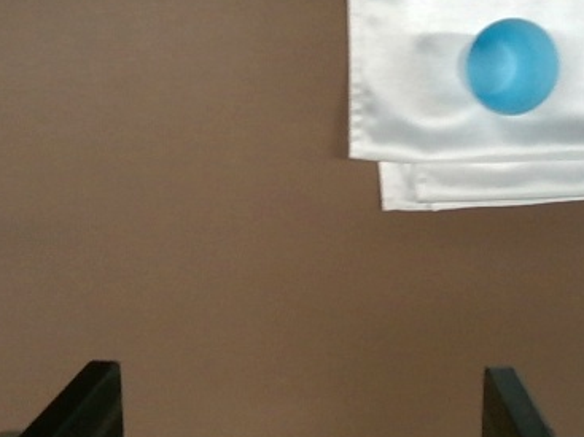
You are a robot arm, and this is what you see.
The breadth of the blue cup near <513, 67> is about 7.0 cm.
